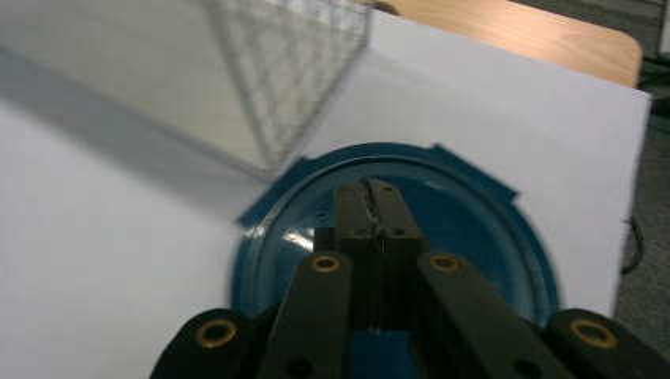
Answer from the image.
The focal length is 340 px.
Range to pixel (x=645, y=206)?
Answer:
37.5 inches.
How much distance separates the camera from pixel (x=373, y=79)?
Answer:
11.5 inches.
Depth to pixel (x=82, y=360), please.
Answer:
8.1 inches.
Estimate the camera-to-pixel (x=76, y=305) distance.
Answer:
8.7 inches.
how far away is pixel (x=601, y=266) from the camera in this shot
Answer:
8.8 inches.
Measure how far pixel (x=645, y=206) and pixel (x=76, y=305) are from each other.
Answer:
49.9 inches.
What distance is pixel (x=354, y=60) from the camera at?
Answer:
11.9 inches.
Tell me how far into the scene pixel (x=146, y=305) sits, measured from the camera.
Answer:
8.7 inches.
